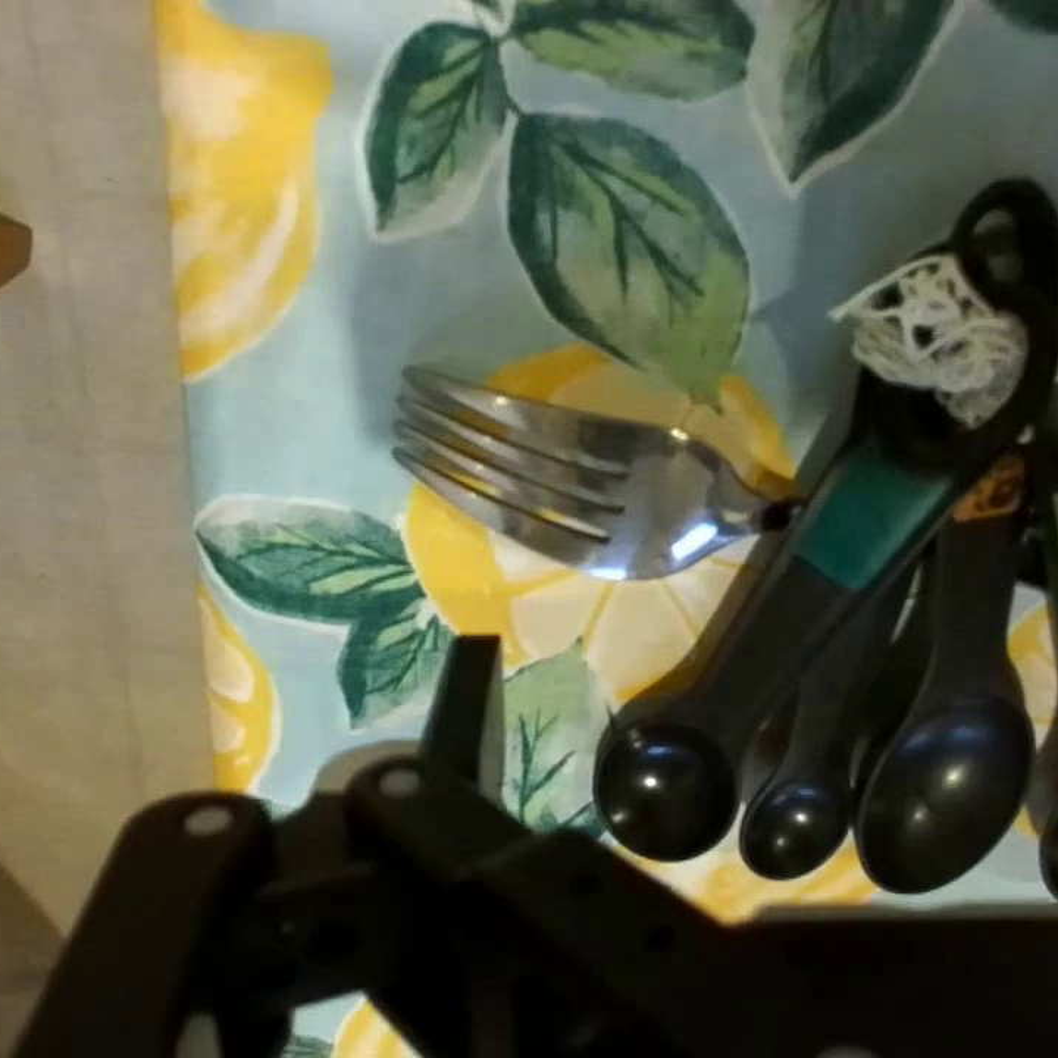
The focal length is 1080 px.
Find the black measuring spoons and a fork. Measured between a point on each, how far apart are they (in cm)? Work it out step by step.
Black measuring spoons: at (964, 625), depth ≈ 20.0 cm
Fork: at (663, 501), depth ≈ 18.9 cm
Offset in the image plane ≈ 6.1 cm
Depth offset = 20.0 − 18.9 = 1.1 cm
Total distance = √(offset in the image plane² + depth offset²) = √(6.1² + 1.1²) = 6.2 cm
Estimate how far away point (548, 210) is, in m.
0.176
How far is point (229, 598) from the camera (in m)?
0.212
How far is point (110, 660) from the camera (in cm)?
112.8
